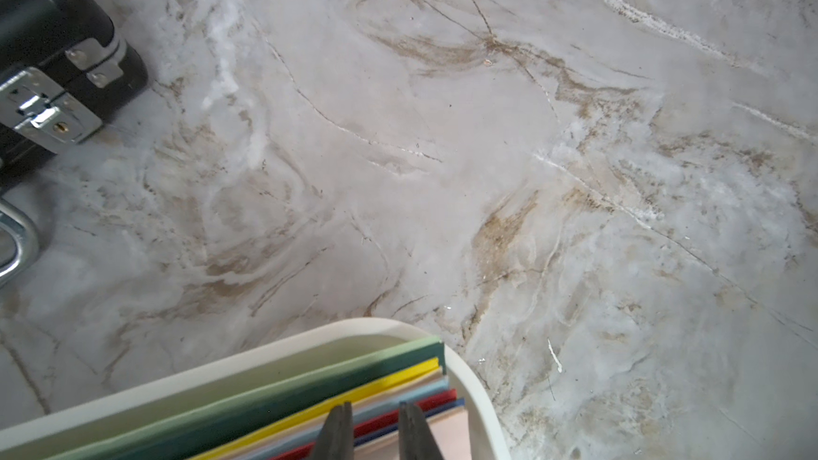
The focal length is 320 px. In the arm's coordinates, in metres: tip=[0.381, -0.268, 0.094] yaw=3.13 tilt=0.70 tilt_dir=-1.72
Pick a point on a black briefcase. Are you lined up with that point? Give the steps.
Black briefcase: at (4, 46)
Going straight down, the gripper lands at: (376, 417)
Error right in the picture ≈ -0.145 m
Error up in the picture ≈ 0.128 m
Picture right, in the arm's axes = (cos(yaw), sin(yaw)) = (cos(3.13), sin(3.13)) = (-1.000, 0.012)
Picture up, in the arm's axes = (-sin(yaw), cos(yaw)) = (-0.012, -1.000)
Move = error right × picture right + error up × picture up = -0.145 × (-1.000, 0.012) + 0.128 × (-0.012, -1.000) = (0.143, -0.130) m
New position = tip + move = (0.381, -0.268) + (0.143, -0.130) = (0.524, -0.398) m
Length of the move = √(0.143² + (-0.130)²) = 0.193 m
Lined up (within 0.02 m)? 0.193 ≥ 0.02, so no
